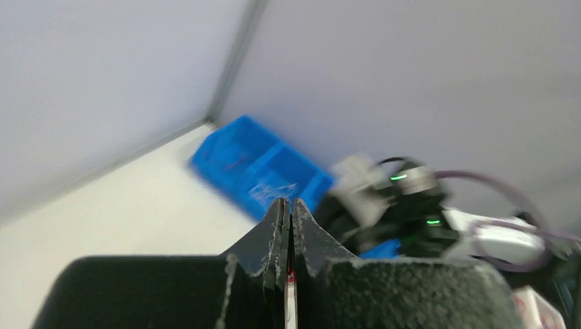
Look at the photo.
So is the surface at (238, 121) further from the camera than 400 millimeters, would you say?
yes
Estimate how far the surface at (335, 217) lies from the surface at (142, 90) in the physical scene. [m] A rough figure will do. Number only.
0.56
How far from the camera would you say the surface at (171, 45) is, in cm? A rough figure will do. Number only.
65
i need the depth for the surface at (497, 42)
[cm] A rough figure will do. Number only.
64
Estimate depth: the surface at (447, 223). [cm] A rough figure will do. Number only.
39
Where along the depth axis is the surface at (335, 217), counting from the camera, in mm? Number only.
318
